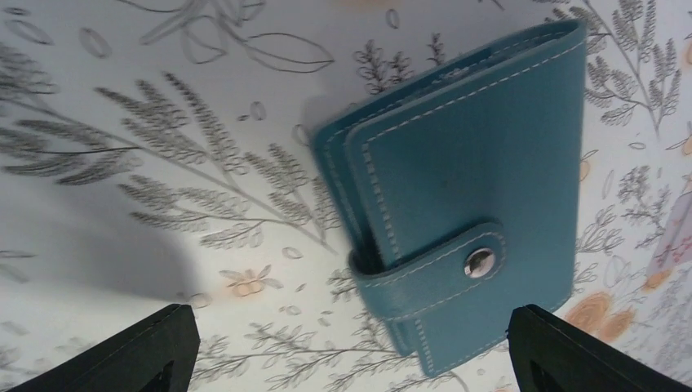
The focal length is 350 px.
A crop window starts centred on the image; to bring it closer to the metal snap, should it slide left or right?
right
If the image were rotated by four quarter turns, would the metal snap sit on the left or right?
right
